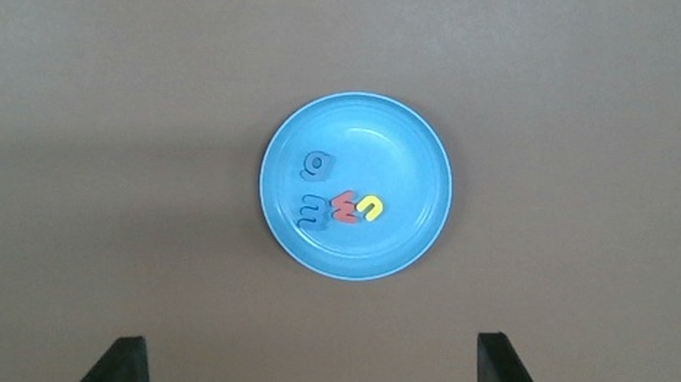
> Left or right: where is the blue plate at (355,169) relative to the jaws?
Right.
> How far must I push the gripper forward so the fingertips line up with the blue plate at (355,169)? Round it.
42 cm.
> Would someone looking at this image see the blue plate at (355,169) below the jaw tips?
No.
